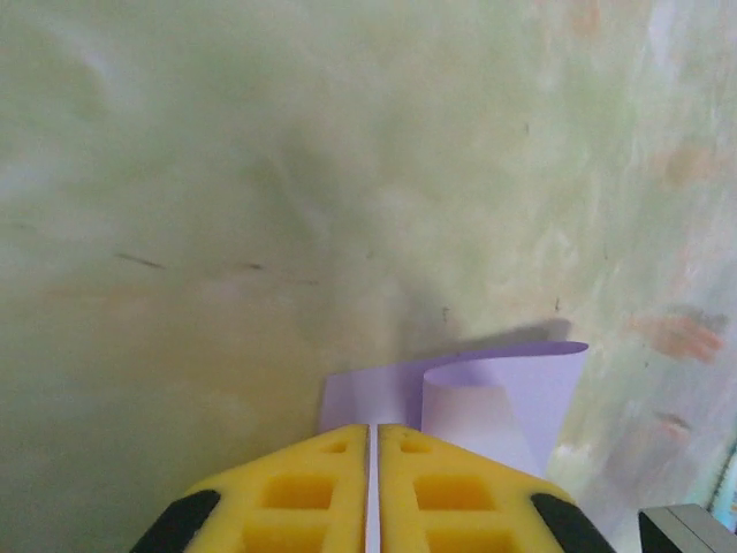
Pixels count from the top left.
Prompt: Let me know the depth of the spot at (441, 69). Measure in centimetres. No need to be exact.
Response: 9 centimeters

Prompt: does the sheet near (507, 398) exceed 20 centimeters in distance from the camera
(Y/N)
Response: N

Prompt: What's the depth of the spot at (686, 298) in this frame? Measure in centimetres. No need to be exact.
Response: 23 centimeters

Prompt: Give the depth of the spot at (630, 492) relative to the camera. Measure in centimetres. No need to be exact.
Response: 26 centimeters

